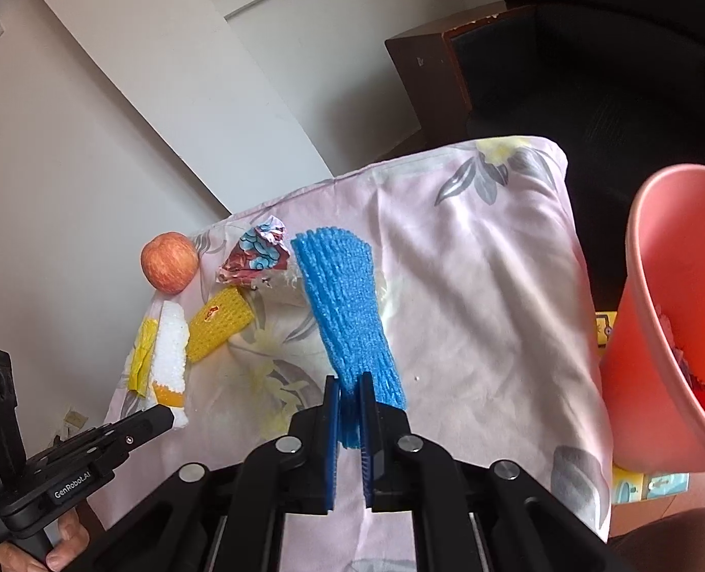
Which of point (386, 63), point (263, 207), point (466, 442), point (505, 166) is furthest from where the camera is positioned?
point (386, 63)

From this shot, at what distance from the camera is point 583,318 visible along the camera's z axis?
0.471 ft

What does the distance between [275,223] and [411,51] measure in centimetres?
54.4

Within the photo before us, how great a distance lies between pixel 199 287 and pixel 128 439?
249mm

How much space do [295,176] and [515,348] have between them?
0.728m

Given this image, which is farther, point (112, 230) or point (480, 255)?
point (112, 230)

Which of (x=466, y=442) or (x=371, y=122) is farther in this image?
(x=371, y=122)

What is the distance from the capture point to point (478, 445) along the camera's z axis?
0.142 m

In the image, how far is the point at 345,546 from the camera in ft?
0.434

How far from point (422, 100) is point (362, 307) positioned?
2.352ft

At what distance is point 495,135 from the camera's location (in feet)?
1.729

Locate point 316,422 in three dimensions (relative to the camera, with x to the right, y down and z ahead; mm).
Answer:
(-10, 40, 85)

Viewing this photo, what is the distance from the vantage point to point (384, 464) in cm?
6.8

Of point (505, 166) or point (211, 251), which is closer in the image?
point (505, 166)

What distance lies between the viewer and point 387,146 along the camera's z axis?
113.2 cm

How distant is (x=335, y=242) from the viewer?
0.407 ft

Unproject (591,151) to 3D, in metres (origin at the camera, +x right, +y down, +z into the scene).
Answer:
(0.401, -0.232, 0.377)

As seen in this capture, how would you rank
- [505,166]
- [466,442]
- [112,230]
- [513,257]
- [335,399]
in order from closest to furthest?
[335,399] < [466,442] < [513,257] < [505,166] < [112,230]

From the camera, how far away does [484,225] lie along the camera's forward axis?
0.722ft

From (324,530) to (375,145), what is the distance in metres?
1.178

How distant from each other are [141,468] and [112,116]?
0.767 metres

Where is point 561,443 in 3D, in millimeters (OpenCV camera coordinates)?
(104, 76, 115)

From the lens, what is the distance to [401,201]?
0.274 metres
